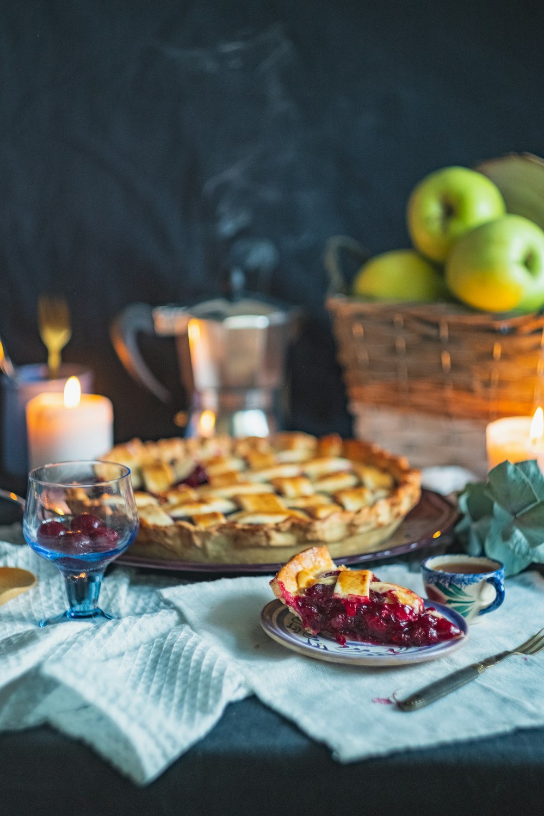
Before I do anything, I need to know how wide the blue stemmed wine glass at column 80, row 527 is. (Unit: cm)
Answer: 8.0 centimeters
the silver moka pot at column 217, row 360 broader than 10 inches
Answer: no
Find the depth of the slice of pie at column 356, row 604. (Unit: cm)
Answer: 84.8 centimeters
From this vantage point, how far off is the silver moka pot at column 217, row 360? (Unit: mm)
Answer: 1370 millimeters
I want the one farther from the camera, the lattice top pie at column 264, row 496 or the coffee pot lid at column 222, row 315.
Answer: the coffee pot lid
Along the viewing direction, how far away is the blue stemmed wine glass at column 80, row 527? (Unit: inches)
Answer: 34.8 inches
